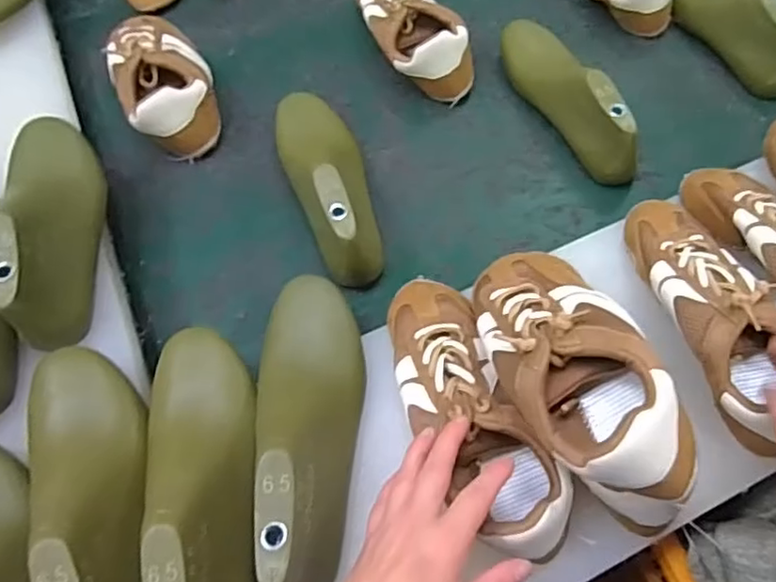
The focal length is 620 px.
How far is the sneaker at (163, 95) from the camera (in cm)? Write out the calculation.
Edges: (137, 15), (194, 159)
Real span across the line of sight ≈ 17.1 cm
Apparent span = √((194 − 137)² + (159 − 15)²) = 155 px
Depth = focal length × real span / apparent span = 620 × 17.1 / 155 = 68.4 cm
